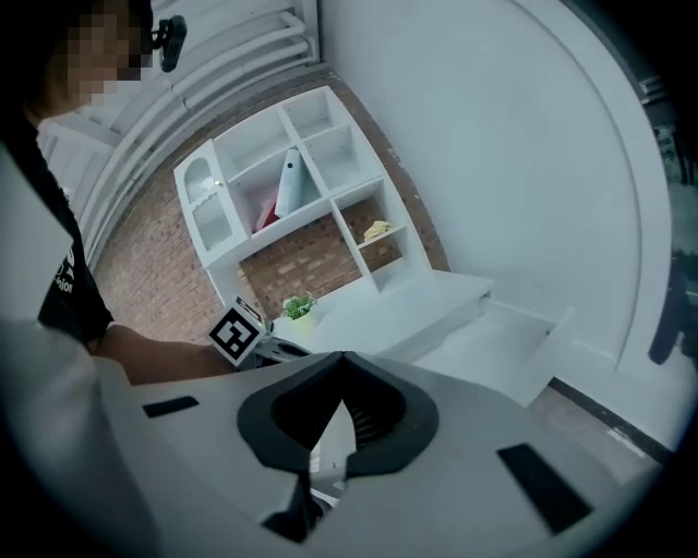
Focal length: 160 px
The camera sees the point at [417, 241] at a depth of 721 mm.
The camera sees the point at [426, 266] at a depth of 735 mm.
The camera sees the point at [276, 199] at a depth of 712 mm.
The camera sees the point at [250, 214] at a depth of 797 mm.
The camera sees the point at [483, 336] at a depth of 377 mm.
